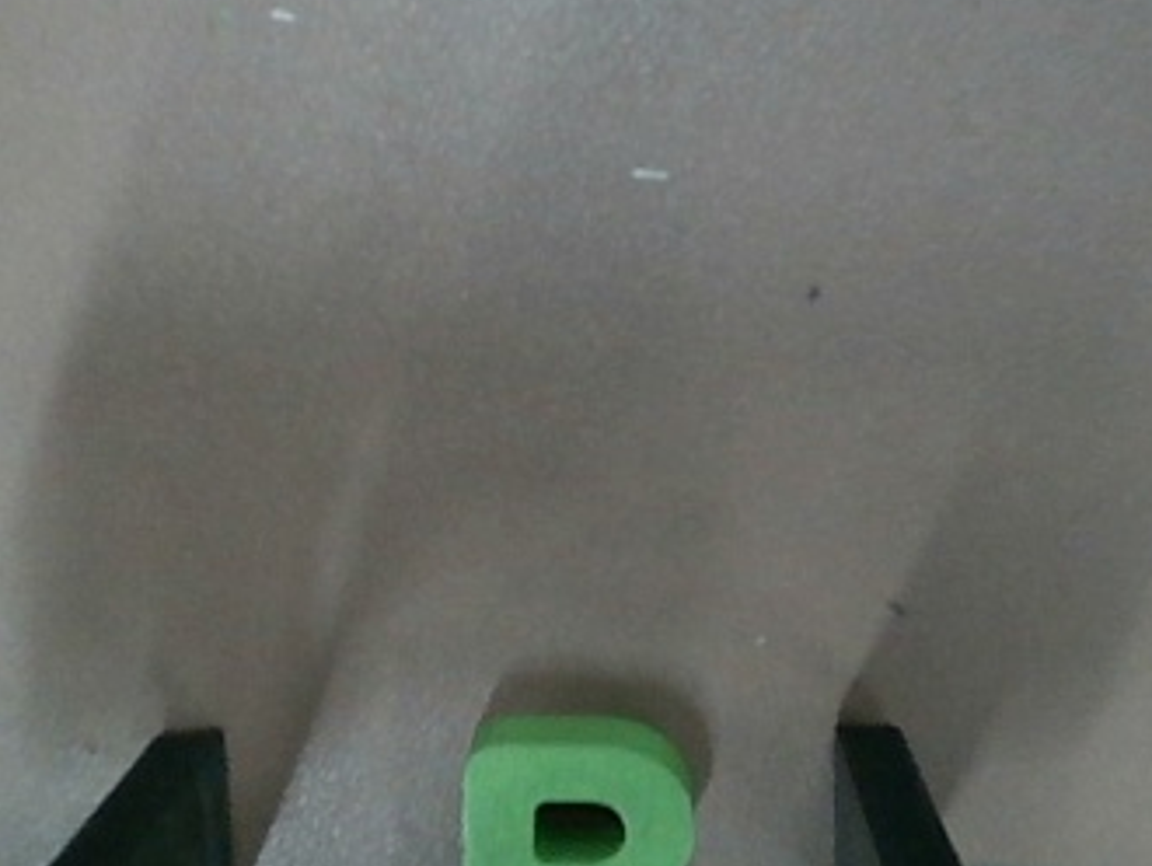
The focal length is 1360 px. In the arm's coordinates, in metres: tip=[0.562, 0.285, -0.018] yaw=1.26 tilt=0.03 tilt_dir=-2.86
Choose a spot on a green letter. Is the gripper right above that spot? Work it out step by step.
Green letter: at (577, 801)
Spot straight below the gripper: (529, 776)
Gap right in the image ≈ 0.007 m
Gap up in the image ≈ 0.005 m
Image right, in the arm's axes = (cos(yaw), sin(yaw)) = (cos(1.26), sin(1.26)) = (0.306, 0.952)
Image up, in the arm's axes = (-sin(yaw), cos(yaw)) = (-0.952, 0.306)
Move = gap right × image right + gap up × image up = 0.007 × (0.306, 0.952) + 0.005 × (-0.952, 0.306) = (-0.003, 0.008) m
Goal = tip + move = (0.562, 0.285) + (-0.003, 0.008) = (0.559, 0.293) m
Length of the move = √((-0.003)² + 0.008²) = 0.009 m
Lined up (within 0.02 m)? 0.009 < 0.02, so yes
